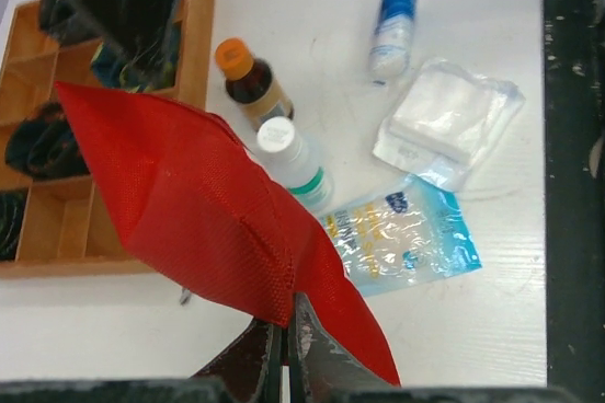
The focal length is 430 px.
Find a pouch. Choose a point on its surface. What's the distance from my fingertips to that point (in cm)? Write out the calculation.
Where the fingertips would meet: pixel (286, 300), depth ≈ 14.9 cm
Pouch: pixel (200, 214), depth ≈ 15.7 cm
Forward = object depth - fingertip depth = 15.7 - 14.9 = 0.8 cm
Right of the fingertips ≈ -3.2 cm
Down from the fingertips ≈ -3.1 cm
Straight-line distance = sqrt(forward^2 + right^2 + down^2) = sqrt(0.8^2 + (-3.2)^2 + (-3.1)^2) = 4.5 cm
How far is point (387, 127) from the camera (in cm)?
37.7
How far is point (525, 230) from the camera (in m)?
0.33
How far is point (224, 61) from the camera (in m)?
0.34
